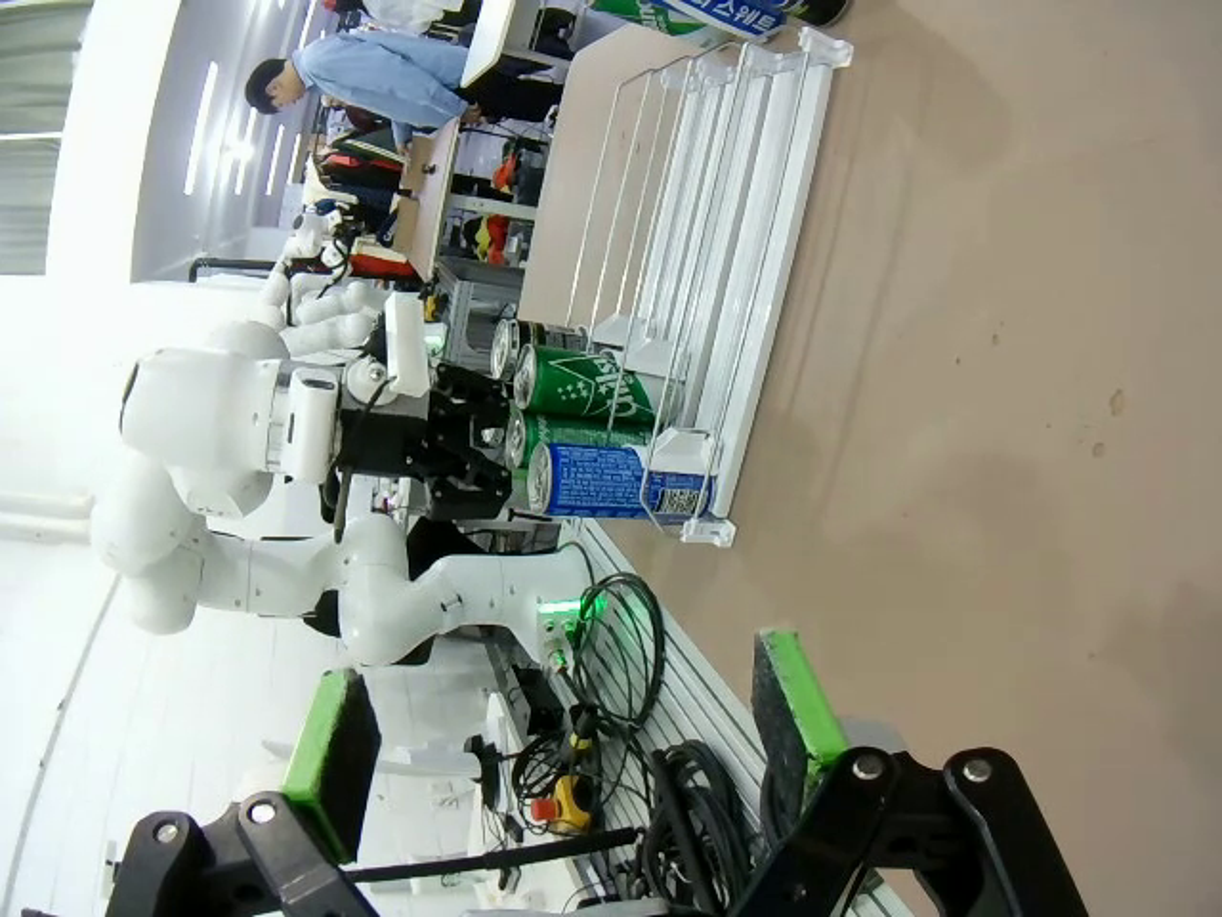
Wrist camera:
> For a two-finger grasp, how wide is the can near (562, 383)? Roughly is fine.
~5 cm.
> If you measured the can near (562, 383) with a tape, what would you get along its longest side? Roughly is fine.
~14 cm.
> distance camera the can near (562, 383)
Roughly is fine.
~53 cm.
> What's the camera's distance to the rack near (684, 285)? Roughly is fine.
~60 cm.
